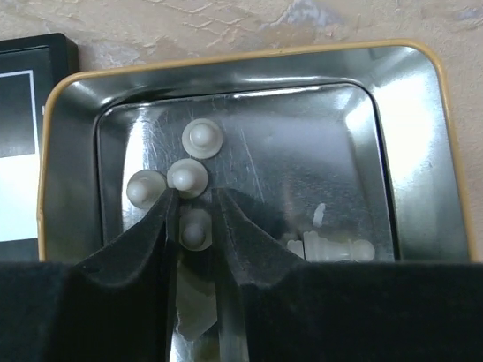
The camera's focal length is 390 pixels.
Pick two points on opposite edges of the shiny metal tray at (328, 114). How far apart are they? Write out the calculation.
Physical size ≈ 11.5 cm
Edges: (43, 151), (454, 150)
Size in pixels = √((454 − 43)² + (151 − 150)²) = 411 px
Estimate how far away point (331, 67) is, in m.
0.133
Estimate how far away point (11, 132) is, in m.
0.146
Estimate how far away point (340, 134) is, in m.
0.151
